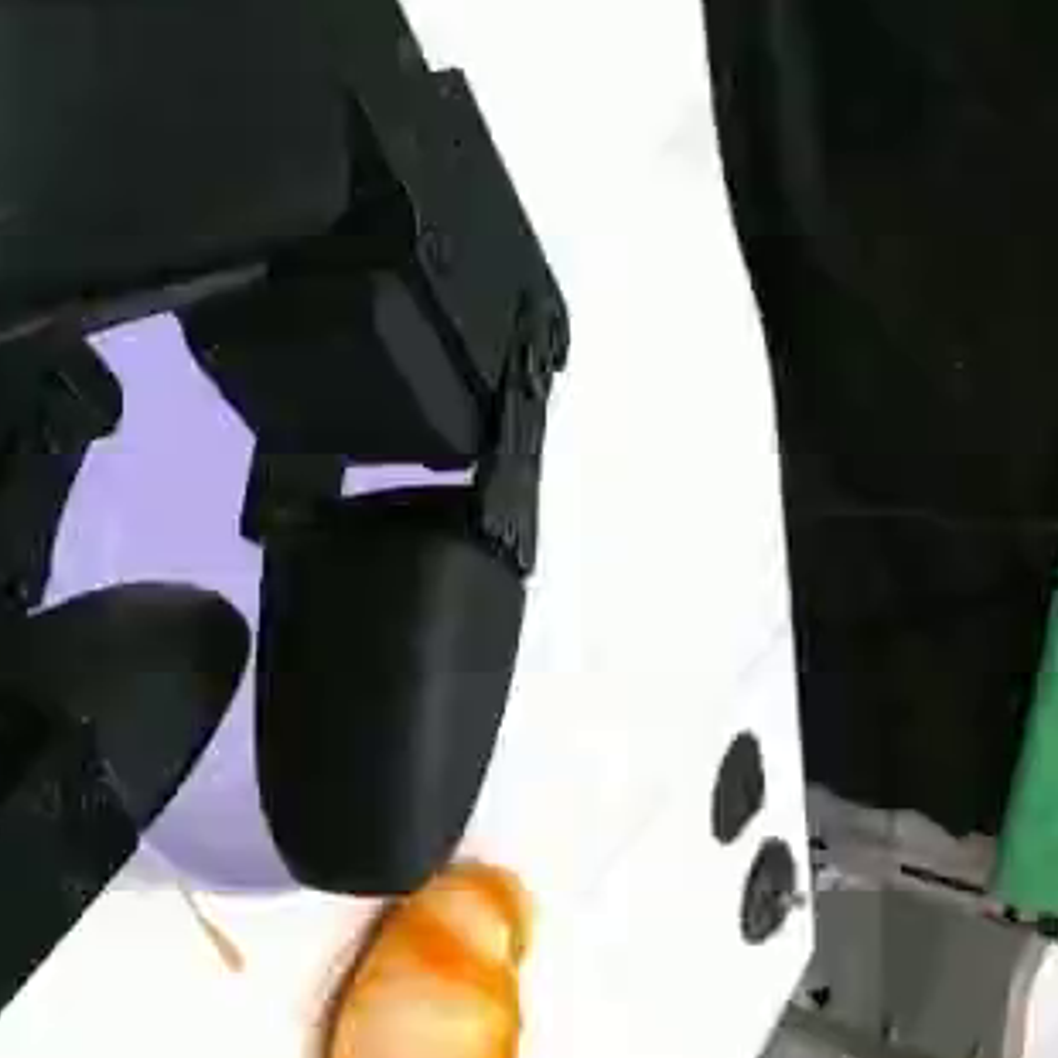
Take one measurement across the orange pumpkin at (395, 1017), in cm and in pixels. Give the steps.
Actual size ≈ 6.2 cm
Edge pixels: (328, 1011), (519, 1028)
Size in pixels = √((519 − 328)² + (1028 − 1011)²) = 192 px
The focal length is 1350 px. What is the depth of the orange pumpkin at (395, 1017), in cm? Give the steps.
Distance = focal length × actual size / size in pixels = 1350 × 6.2 / 192 = 43.6 cm
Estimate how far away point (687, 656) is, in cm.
60.4
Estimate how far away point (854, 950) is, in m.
2.548
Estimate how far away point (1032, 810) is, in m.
0.950
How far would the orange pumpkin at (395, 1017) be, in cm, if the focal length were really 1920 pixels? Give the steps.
Distance = focal length × actual size / size in pixels = 1920 × 6.2 / 192 = 62.0 cm
